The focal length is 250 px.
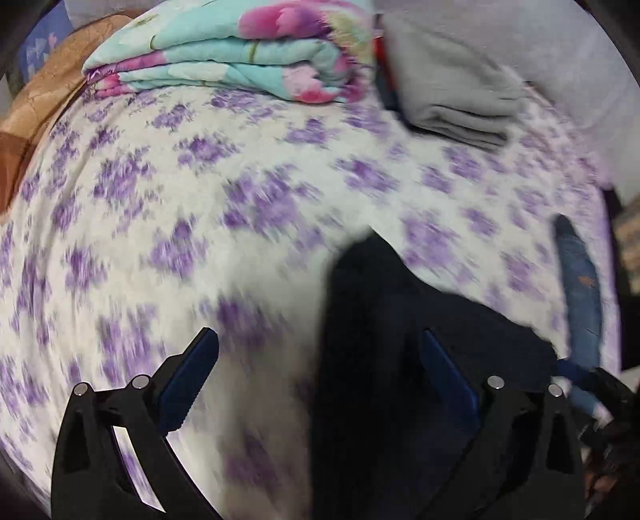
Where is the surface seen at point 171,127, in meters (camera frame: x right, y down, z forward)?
(-0.171, -0.158, 0.215)

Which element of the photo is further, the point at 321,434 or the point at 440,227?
the point at 440,227

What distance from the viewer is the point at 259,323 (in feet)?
0.555

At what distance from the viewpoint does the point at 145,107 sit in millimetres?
219

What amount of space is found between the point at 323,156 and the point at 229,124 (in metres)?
0.115

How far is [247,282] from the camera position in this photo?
178mm

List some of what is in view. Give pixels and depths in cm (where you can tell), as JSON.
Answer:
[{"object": "folded floral quilt", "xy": [240, 56]}, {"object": "orange-brown pillow", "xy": [36, 104]}, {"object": "purple-flowered bedsheet", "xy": [201, 192], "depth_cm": 19.7}]

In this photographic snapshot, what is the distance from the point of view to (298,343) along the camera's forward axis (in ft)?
0.554

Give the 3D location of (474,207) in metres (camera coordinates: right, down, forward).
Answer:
(0.199, -0.071, 0.263)

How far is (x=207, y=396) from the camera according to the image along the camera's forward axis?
0.142 meters

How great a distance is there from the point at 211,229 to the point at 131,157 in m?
0.149

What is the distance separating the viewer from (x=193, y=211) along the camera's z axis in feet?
0.623

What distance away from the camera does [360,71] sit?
22.2cm

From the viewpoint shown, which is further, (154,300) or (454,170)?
(454,170)

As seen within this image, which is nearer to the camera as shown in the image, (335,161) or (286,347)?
(286,347)

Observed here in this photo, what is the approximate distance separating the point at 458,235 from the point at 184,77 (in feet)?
1.296

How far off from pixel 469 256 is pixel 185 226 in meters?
0.284

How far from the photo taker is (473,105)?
235 mm
